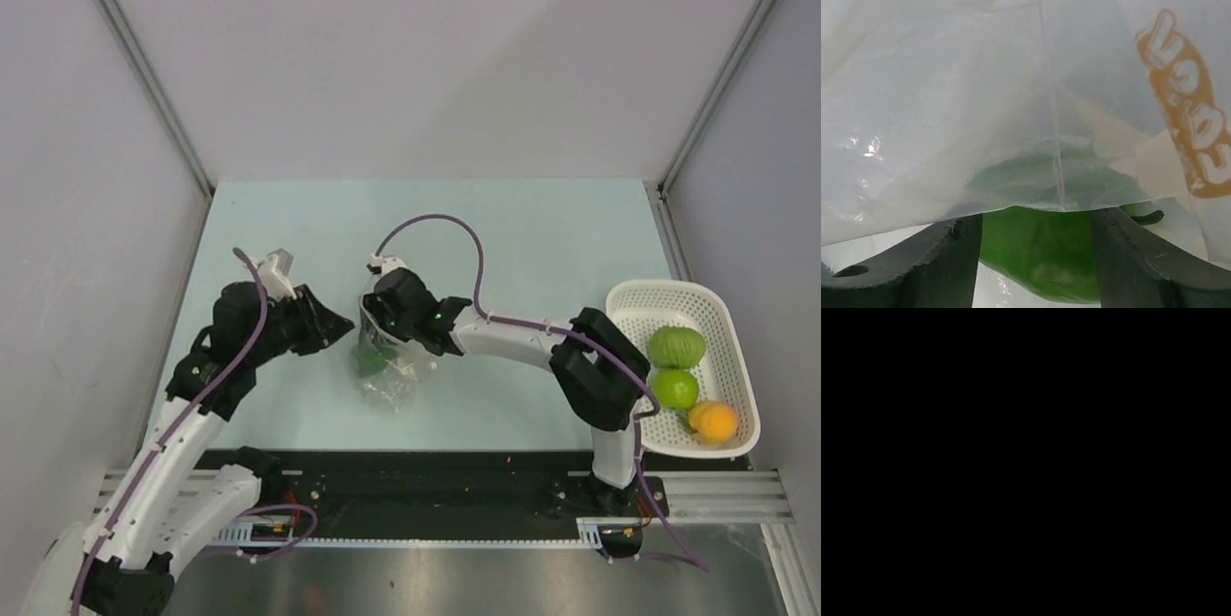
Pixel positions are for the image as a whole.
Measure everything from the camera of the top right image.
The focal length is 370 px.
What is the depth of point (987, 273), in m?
0.26
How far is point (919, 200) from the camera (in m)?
0.27
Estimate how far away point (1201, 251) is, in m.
0.21
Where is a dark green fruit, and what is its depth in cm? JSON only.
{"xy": [1039, 249], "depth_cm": 16.2}
